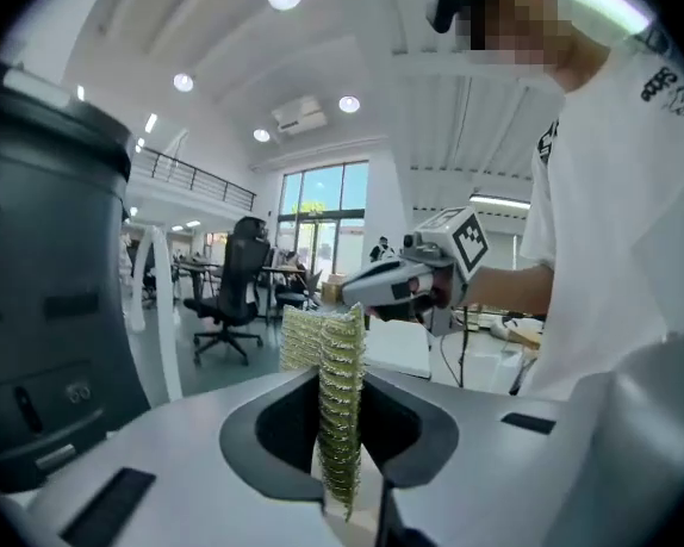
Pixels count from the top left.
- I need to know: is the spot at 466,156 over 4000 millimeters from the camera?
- no
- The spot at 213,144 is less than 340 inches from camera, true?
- yes
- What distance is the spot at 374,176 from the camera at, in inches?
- approximately 176.8 inches
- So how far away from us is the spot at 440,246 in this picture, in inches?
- approximately 8.1 inches
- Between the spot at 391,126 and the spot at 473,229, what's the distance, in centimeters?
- approximately 200.4 centimeters
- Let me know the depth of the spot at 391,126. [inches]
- approximately 60.1 inches
